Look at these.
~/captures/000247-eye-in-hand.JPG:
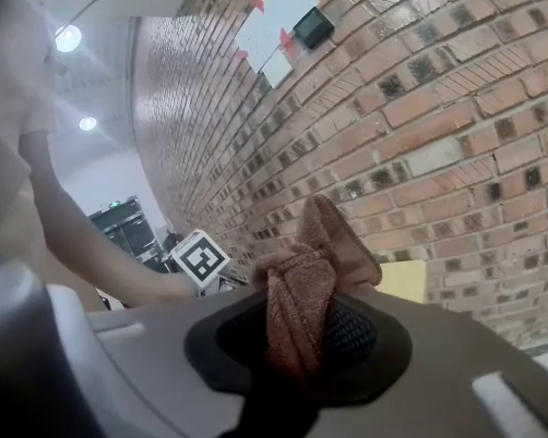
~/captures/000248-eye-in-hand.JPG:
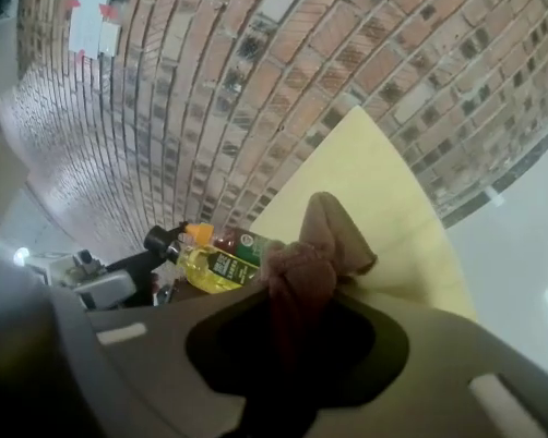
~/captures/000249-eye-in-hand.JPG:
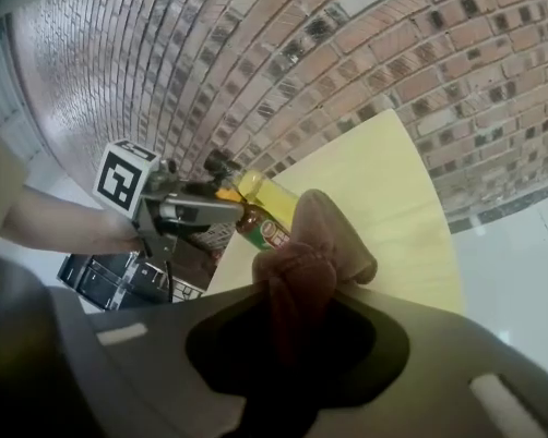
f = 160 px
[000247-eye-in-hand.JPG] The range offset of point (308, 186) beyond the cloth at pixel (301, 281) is 431 millimeters.
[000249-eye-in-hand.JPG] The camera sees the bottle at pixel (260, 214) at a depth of 217 millimeters.
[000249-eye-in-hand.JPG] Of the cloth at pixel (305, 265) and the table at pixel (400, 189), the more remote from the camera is the table.
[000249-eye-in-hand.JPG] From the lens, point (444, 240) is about 113 millimeters away.
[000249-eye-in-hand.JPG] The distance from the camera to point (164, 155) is 791 millimeters.
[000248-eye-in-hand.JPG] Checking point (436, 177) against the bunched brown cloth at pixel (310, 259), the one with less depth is the bunched brown cloth at pixel (310, 259).
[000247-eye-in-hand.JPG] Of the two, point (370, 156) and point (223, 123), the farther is point (223, 123).
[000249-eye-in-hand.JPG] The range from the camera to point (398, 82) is 239 millimeters.
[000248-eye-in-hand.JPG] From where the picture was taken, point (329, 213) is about 104 millimeters away.
